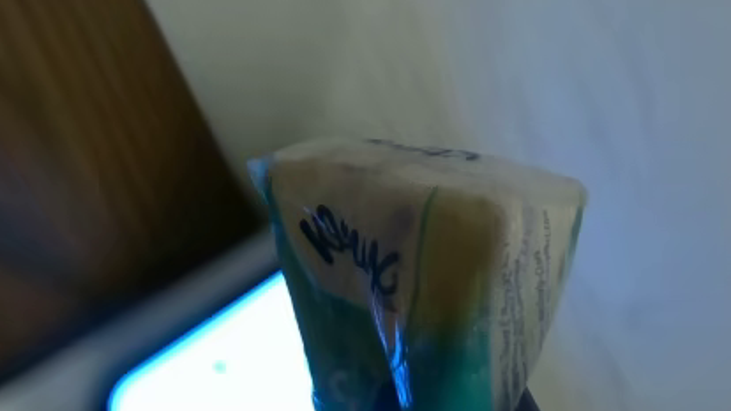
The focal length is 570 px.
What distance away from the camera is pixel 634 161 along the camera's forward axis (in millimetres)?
183

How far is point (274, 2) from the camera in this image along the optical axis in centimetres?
23.2

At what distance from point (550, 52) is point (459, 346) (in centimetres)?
14.3

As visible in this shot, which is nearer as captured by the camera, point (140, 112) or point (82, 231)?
point (82, 231)

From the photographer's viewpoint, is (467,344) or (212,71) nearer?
(467,344)

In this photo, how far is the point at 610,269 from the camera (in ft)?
0.67

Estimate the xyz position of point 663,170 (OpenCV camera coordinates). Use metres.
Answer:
(0.098, -0.012, 0.178)

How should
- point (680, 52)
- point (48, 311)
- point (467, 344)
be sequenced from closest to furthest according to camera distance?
1. point (467, 344)
2. point (680, 52)
3. point (48, 311)

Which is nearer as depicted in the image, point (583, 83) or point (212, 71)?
point (583, 83)

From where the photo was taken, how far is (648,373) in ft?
0.70

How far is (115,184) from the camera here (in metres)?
0.23

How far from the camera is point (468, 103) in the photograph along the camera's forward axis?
206 millimetres

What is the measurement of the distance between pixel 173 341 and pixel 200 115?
129mm

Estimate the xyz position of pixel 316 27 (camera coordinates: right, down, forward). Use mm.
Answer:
(-18, -69, 227)

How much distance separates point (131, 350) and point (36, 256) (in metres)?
0.07

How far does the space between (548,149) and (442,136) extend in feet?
0.13

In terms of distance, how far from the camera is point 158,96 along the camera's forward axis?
0.25 metres

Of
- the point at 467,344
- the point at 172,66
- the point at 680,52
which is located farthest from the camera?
the point at 172,66

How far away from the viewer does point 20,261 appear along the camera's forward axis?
0.665ft

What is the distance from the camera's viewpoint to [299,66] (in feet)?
0.78

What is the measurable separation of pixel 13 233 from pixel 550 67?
18.6cm

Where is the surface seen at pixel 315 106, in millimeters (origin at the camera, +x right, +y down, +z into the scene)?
(-20, -41, 242)

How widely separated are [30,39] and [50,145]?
1.51 inches
